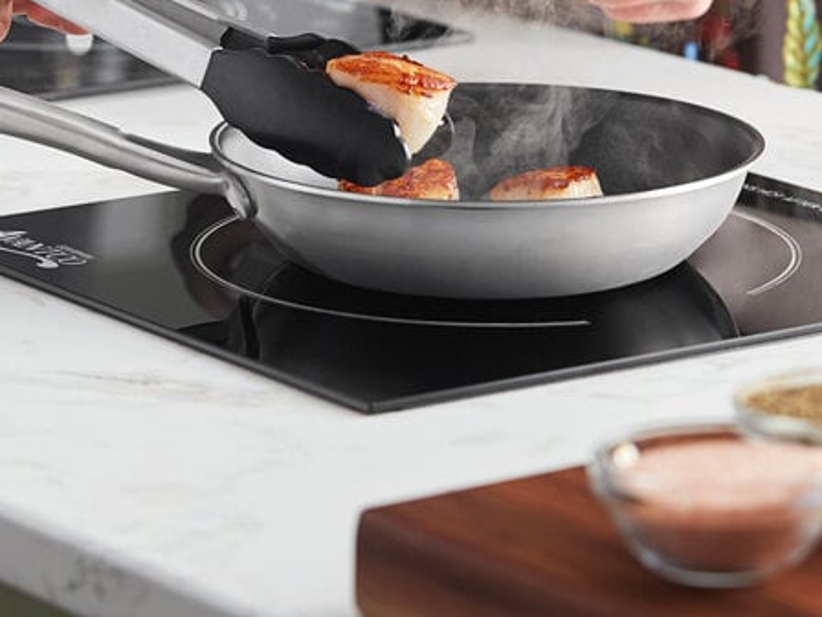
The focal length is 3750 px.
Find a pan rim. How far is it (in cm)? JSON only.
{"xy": [479, 202], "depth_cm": 158.5}
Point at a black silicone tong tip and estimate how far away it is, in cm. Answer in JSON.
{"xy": [305, 116], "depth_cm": 165.5}
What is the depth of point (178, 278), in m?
1.668
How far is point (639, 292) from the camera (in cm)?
164.8
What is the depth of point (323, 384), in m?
1.534
